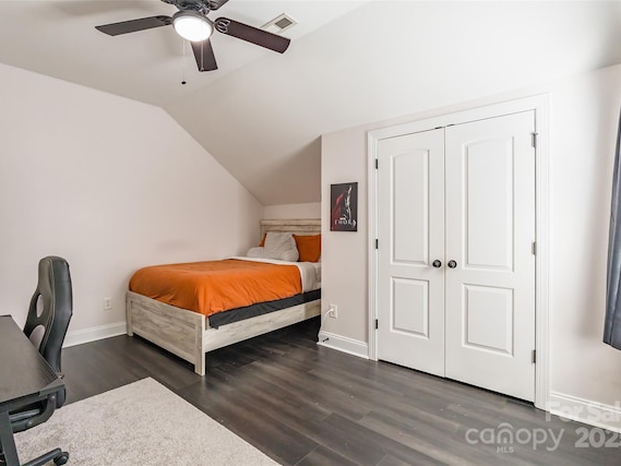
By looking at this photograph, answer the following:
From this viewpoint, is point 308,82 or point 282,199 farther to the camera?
point 282,199

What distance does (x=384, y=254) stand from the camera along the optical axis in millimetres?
3033

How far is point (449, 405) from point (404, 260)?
1146mm

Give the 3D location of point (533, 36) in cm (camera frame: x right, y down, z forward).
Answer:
(138, -122, 206)

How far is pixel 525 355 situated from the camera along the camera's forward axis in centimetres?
233

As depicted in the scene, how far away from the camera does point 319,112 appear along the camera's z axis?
3.28 meters

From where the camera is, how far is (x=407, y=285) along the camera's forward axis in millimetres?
2905

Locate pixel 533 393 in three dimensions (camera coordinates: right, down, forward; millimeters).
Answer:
(1532, 1104, 2294)

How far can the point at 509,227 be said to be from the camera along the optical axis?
239 cm

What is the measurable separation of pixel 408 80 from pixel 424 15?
498 mm

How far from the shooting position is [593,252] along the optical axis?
2.10 metres

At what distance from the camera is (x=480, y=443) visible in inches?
74.3

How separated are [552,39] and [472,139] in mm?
729

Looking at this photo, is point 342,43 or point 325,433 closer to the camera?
point 325,433

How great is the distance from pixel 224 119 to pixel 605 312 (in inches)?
151

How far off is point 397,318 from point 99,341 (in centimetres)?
313

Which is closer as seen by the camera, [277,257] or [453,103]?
[453,103]

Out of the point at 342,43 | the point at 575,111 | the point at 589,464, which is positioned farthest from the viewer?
the point at 342,43

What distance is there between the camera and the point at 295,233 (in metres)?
4.96

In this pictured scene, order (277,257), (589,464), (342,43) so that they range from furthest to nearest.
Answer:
(277,257) > (342,43) > (589,464)

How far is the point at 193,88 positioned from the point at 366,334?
3145mm

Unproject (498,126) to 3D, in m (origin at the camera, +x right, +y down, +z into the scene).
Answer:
(1.37, -0.78, 2.43)

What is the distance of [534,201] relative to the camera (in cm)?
229
